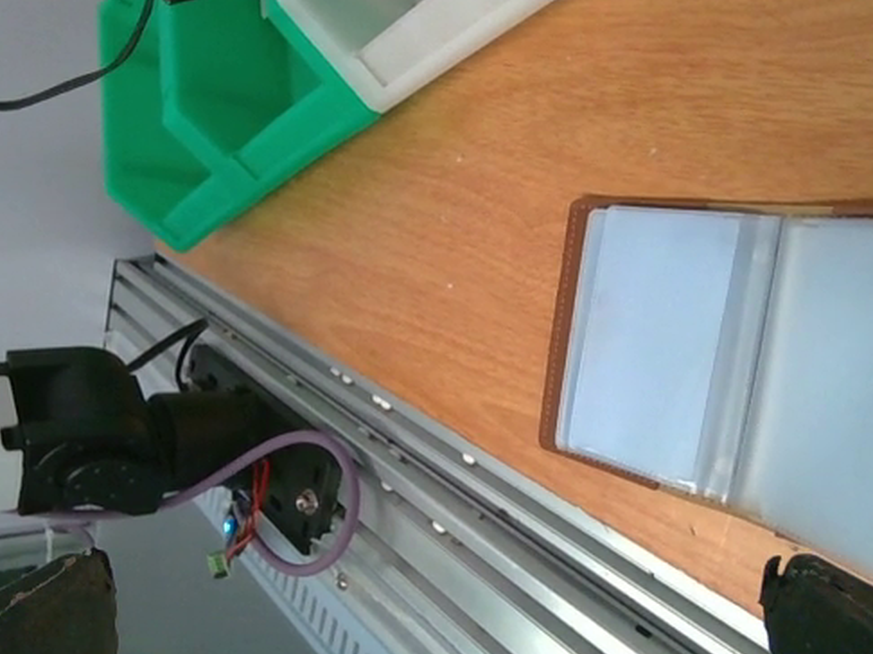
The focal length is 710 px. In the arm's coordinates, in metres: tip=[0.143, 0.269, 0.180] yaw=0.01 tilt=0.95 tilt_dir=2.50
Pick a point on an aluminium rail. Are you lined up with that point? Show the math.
Aluminium rail: at (457, 509)
Going straight down, the gripper lands at: (839, 485)
Error right in the picture ~ -0.179 m
Error up in the picture ~ -0.031 m
Picture right, in the arm's axes = (cos(yaw), sin(yaw)) = (cos(0.01), sin(0.01)) = (1.000, 0.010)
Picture up, in the arm's axes = (-sin(yaw), cos(yaw)) = (-0.010, 1.000)
Move = error right * picture right + error up * picture up = -0.179 * (1.000, 0.010) + (-0.031) * (-0.010, 1.000) = (-0.179, -0.033) m
Goal = tip + move = (0.143, 0.269) + (-0.179, -0.033) = (-0.036, 0.236) m
Length of the move = sqrt((-0.179)**2 + (-0.033)**2) = 0.182 m
Lined up (within 0.02 m)? 0.182 >= 0.02, so no
